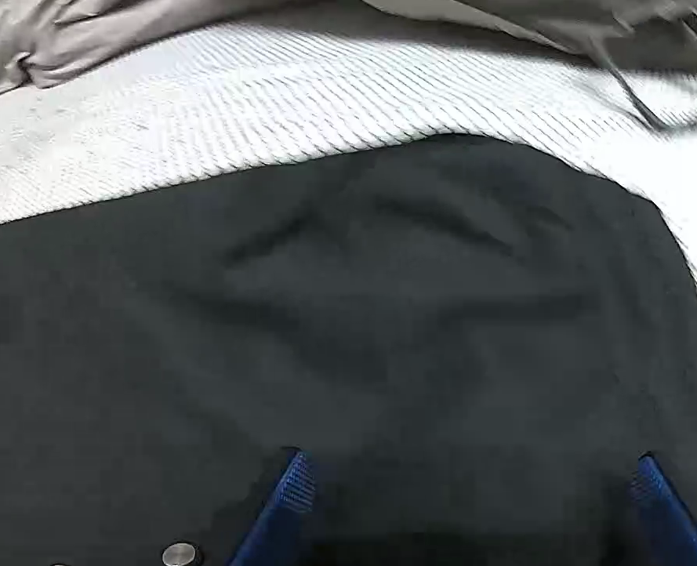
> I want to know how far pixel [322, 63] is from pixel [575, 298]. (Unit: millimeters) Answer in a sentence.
They're about 337 mm apart.
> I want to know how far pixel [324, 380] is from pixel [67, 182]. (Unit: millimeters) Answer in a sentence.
They're about 312 mm apart.
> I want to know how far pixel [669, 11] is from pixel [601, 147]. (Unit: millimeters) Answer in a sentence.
They're about 222 mm apart.
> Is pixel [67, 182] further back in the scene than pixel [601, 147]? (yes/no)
yes
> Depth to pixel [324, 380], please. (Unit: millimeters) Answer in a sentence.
It's roughly 166 mm from the lens.
